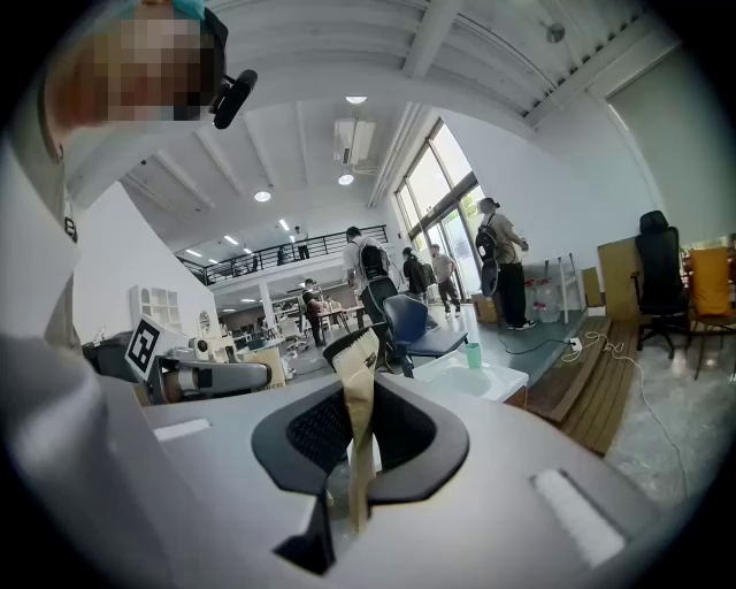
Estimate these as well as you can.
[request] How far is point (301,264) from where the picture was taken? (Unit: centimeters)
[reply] Around 581.4cm.
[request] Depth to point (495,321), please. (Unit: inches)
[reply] Around 87.0in.
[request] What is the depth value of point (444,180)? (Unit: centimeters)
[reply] Around 361.2cm.
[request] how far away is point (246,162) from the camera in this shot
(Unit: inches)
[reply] Around 167.0in.
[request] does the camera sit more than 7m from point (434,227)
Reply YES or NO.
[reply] NO.
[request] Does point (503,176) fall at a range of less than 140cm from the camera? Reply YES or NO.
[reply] NO.
